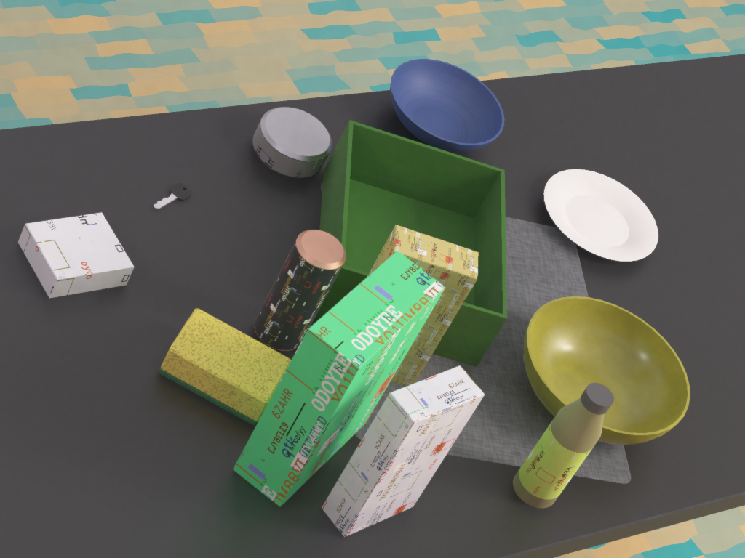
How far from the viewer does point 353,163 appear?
95.63 inches

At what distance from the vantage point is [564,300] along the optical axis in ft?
7.718

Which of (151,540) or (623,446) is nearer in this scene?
(151,540)

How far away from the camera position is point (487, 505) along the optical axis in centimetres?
218.3

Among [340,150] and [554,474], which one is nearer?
[554,474]

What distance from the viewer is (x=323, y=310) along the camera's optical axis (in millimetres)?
2264

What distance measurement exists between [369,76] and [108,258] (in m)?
1.827

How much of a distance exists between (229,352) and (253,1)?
1.928 metres

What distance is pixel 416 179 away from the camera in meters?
2.442

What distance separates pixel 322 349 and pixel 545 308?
447 mm

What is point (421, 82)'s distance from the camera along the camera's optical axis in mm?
2595

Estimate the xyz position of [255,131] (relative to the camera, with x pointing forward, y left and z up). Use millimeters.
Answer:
(2423, 131, 165)

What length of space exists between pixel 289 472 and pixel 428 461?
134 millimetres

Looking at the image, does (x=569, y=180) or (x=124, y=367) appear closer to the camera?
(x=124, y=367)

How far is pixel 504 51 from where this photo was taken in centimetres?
416.7

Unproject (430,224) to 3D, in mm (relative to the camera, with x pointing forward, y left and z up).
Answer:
(2443, -65, 61)

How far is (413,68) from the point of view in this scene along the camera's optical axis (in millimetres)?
2582

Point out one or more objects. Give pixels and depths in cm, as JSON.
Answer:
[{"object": "bowl", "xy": [445, 105], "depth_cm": 260.2}]
